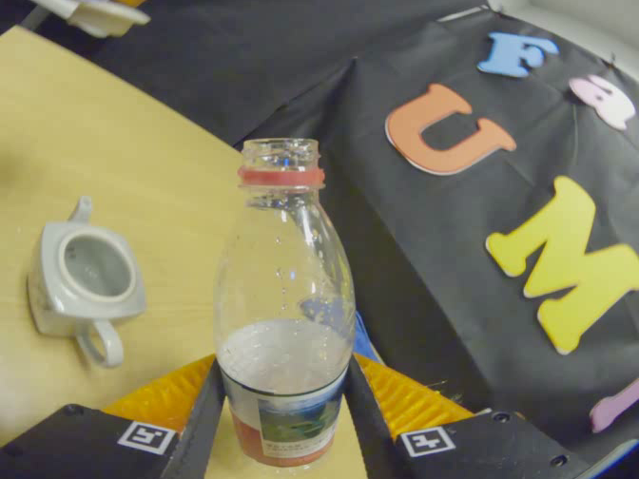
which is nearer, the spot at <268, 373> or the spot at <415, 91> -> the spot at <268, 373>
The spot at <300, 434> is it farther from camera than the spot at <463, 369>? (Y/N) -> N
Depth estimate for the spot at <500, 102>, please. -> 27.1 in
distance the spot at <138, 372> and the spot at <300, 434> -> 4.7 in
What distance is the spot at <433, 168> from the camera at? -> 29.6 in
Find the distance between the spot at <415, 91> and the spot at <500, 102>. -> 9.9 in
